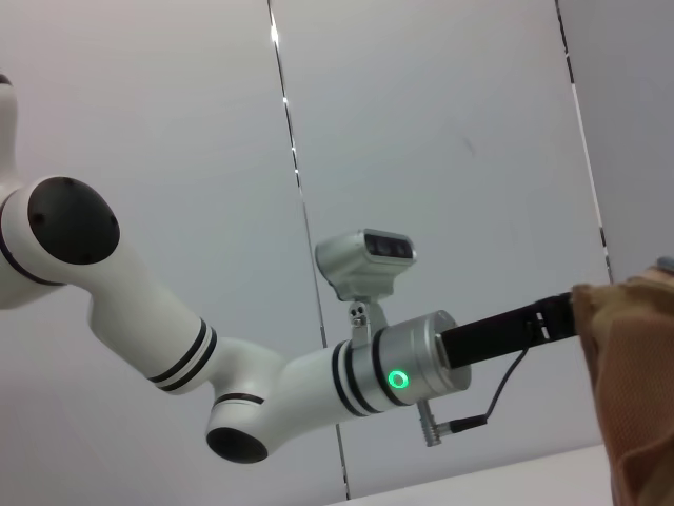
Point (648, 444) sits twenty-nine centimetres from the camera.
The camera sees point (516, 88) at a depth of eighty-nine centimetres.
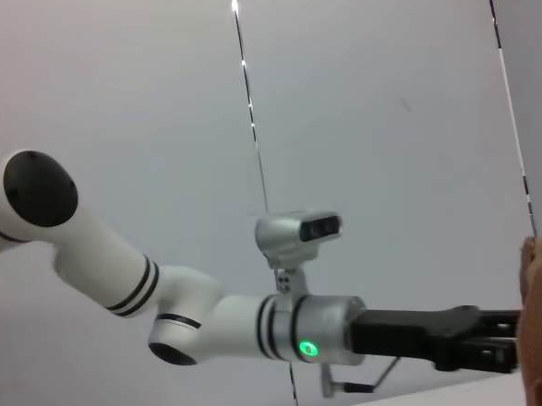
Point (391, 88) sits eighty-seven centimetres from the camera.
The camera sees point (315, 69) at a depth of eighty-six centimetres.
